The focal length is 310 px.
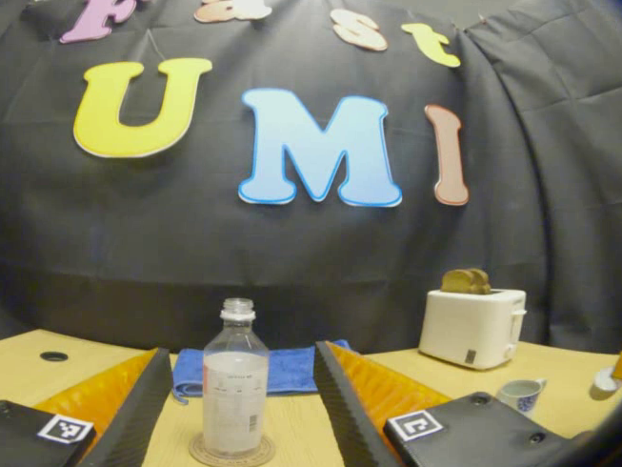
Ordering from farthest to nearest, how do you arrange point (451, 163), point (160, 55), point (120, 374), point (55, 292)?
point (451, 163) > point (160, 55) > point (55, 292) > point (120, 374)

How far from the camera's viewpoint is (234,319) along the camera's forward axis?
0.27 meters

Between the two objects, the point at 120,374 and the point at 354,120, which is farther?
the point at 354,120

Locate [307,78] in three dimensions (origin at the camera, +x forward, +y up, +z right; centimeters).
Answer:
(72.3, 46.7, 1.2)

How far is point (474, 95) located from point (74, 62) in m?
1.36

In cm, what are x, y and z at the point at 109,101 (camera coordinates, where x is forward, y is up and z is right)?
(57.7, 38.7, -49.5)

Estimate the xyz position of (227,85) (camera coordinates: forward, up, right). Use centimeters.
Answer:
(66.4, 42.7, -19.3)

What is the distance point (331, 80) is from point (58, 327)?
1.02 m

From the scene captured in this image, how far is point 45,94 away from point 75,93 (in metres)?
0.12

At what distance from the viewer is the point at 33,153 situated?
505 mm

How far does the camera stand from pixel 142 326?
0.55 m

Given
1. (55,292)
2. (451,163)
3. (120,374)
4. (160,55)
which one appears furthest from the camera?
(451,163)

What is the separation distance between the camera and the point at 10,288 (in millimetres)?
461

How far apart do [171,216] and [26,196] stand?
0.41 m

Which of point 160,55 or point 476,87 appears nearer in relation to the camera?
point 160,55

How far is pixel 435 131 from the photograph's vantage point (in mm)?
811

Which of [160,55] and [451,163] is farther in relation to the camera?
[451,163]

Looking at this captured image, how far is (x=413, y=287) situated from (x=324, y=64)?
71.6 centimetres

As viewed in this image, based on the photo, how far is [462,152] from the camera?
0.83 meters

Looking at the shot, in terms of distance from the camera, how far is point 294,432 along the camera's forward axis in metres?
0.33

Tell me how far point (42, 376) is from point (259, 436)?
0.39 m

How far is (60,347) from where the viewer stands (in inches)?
17.88

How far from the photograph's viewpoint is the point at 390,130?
2.500 ft
